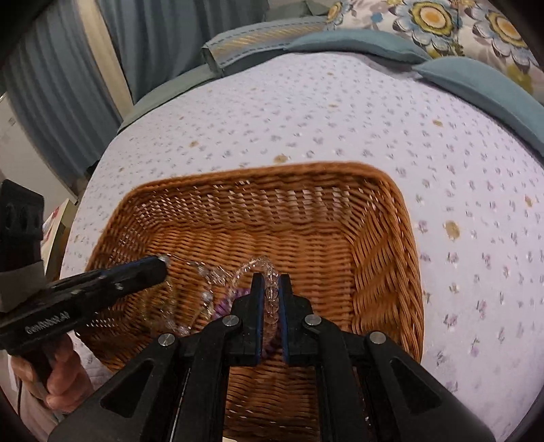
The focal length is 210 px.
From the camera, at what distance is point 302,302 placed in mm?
95

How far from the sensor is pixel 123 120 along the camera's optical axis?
4.825 ft

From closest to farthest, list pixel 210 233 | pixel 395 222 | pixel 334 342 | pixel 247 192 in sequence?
1. pixel 334 342
2. pixel 395 222
3. pixel 247 192
4. pixel 210 233

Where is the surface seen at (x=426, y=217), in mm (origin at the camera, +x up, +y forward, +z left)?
(9, 169, -157)

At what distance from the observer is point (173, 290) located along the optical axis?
0.17m

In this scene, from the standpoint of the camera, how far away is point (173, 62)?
141.6 centimetres

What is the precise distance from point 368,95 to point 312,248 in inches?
15.74

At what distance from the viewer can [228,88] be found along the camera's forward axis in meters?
0.58

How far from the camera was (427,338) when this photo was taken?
0.11 metres

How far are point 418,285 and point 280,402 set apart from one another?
0.11 metres

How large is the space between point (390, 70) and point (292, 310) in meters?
0.68

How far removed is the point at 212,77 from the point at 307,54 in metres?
0.61

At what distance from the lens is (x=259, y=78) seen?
58.1cm

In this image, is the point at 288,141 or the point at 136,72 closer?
the point at 288,141

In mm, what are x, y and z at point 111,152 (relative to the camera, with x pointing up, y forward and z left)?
(272, 564, 589)

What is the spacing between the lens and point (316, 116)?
0.33 m

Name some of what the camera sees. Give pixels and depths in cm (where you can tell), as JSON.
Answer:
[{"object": "brown wicker basket", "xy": [384, 211], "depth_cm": 12.9}, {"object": "purple coil hair tie", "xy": [221, 308]}, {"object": "clear bead bracelet", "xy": [271, 303]}]

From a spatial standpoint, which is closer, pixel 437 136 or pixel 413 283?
pixel 413 283
